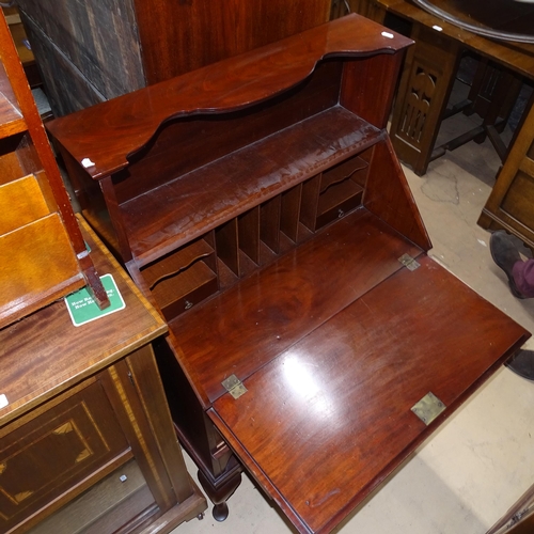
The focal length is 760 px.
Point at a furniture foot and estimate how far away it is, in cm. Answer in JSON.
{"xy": [219, 492], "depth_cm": 185.4}
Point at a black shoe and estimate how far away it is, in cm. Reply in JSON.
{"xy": [505, 257], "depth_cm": 251.1}
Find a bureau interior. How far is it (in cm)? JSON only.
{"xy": [253, 238], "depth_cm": 173.8}
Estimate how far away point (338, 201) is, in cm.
189.8
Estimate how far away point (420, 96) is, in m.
2.68
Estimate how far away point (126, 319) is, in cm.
137.1
